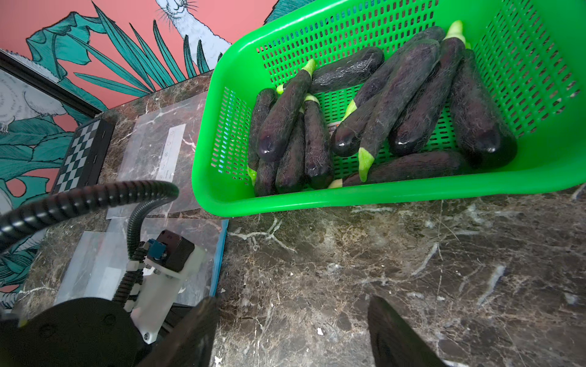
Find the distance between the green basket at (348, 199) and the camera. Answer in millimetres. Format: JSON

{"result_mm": 177}

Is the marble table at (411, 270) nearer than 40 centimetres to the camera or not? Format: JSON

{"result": true}

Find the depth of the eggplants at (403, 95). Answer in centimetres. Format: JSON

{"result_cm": 22.9}

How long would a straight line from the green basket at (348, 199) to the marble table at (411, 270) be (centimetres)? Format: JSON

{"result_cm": 12.0}

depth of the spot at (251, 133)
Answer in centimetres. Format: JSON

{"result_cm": 32.9}

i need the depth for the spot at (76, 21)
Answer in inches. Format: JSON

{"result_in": 18.0}

